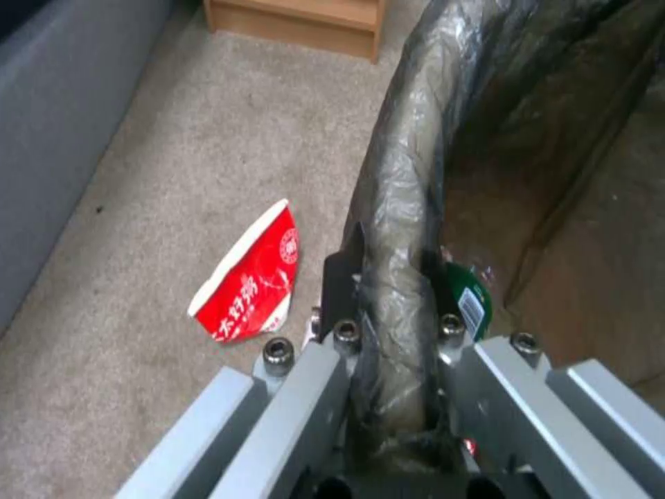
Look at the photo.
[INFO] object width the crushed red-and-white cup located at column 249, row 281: 3.9 inches
